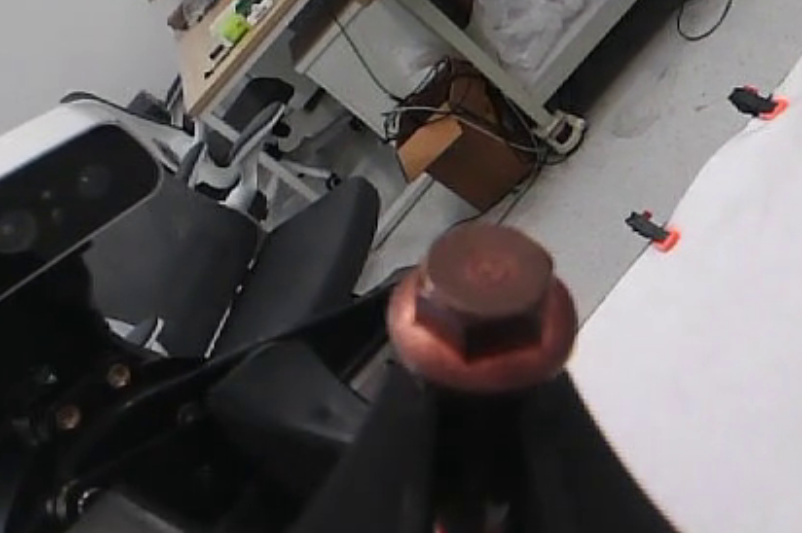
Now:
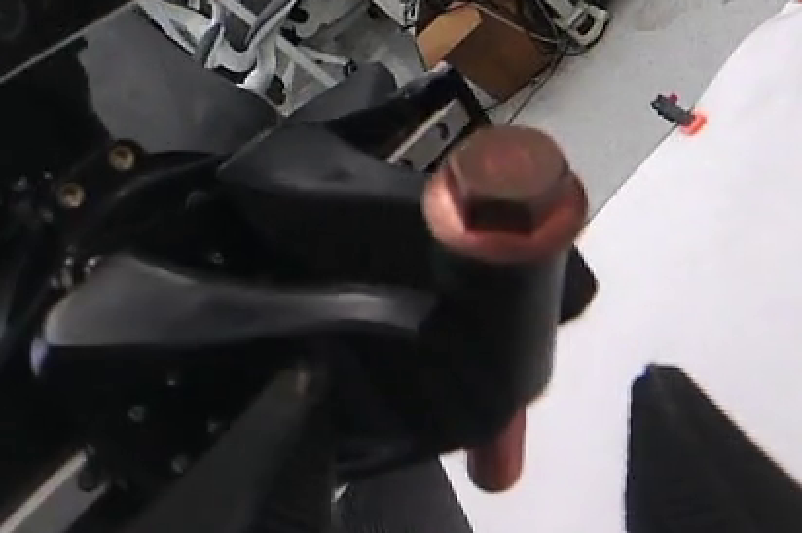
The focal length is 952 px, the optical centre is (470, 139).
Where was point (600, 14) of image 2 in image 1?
[577, 123]
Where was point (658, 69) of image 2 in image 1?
[637, 176]
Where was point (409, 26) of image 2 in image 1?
[391, 138]
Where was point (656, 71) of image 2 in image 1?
[636, 178]
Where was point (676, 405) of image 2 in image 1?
on the gripper
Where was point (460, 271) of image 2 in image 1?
moved
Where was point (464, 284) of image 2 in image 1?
moved
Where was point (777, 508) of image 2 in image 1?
on the gripper
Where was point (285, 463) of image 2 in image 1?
on the gripper
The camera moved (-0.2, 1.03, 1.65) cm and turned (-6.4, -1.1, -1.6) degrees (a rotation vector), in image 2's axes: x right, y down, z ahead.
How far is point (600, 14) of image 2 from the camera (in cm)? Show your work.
Match in image 1: (577, 123)
Lens distortion: small
With the camera's turn undone = (577, 123) rotated by (6.4, 1.1, 1.6) degrees = (598, 19)
Disparity in y = 19 - 14 = 5 px, too small to triangulate
Depth by eye ≈ 266.6 cm
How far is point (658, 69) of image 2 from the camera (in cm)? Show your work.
Match in image 1: (637, 176)
Lens distortion: small
With the camera's turn undone = (637, 176) rotated by (6.4, 1.1, 1.6) degrees = (657, 74)
Disparity in y = 74 - 69 = 5 px, too small to triangulate
Depth by eye ≈ 233.7 cm
